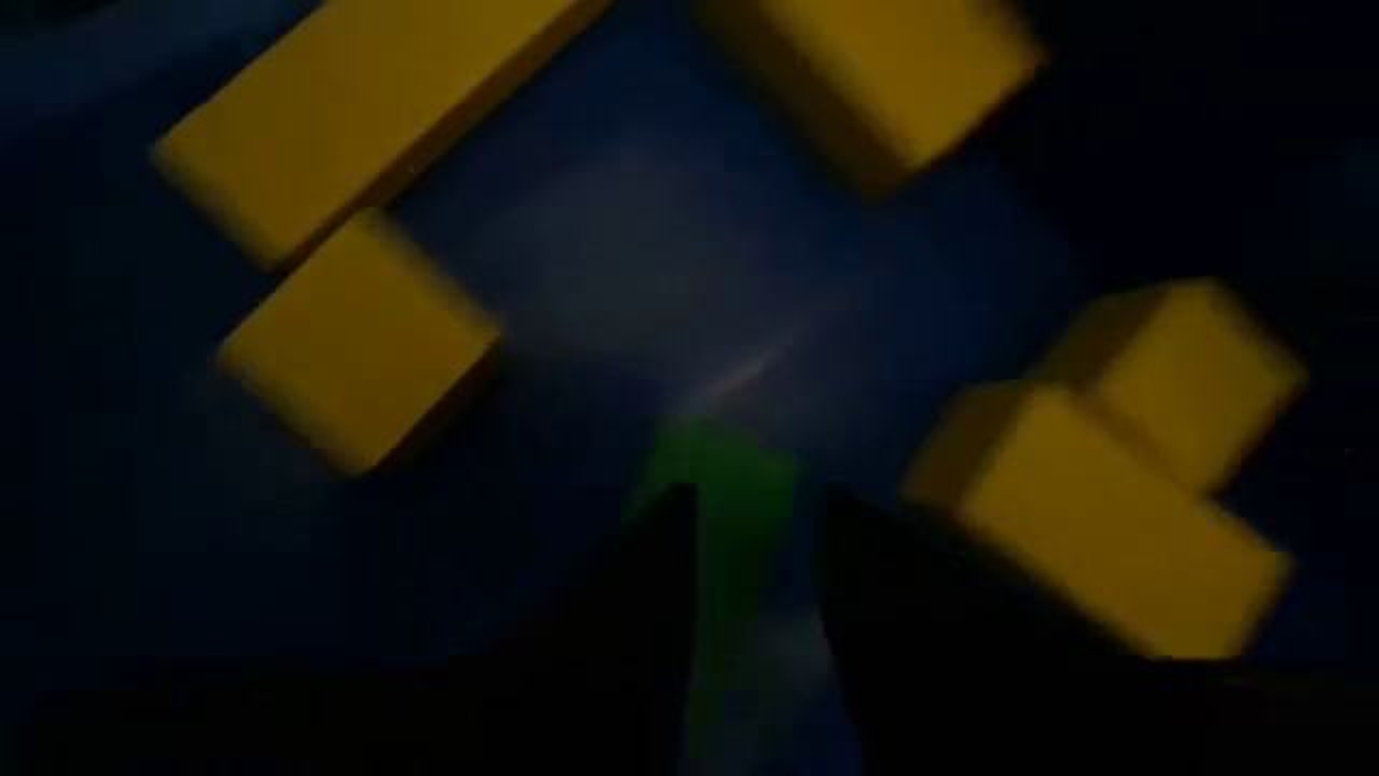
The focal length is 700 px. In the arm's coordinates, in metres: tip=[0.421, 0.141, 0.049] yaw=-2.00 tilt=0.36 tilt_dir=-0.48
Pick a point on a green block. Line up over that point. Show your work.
Green block: pixel (722, 501)
Going straight down, the gripper lands at: (741, 490)
Error right in the picture ~ -0.003 m
Error up in the picture ~ -0.003 m
Picture right, in the arm's axes = (cos(yaw), sin(yaw)) = (cos(-2.00), sin(-2.00)) = (-0.416, -0.909)
Picture up, in the arm's axes = (-sin(yaw), cos(yaw)) = (0.909, -0.416)
Move = error right * picture right + error up * picture up = -0.003 * (-0.416, -0.909) + (-0.003) * (0.909, -0.416) = (-0.001, 0.004) m
Goal = tip + move = (0.421, 0.141) + (-0.001, 0.004) = (0.420, 0.145) m
Length of the move = sqrt((-0.001)**2 + 0.004**2) = 0.004 m
Already lined up (within 0.02 m)? 0.004 < 0.02, so yes
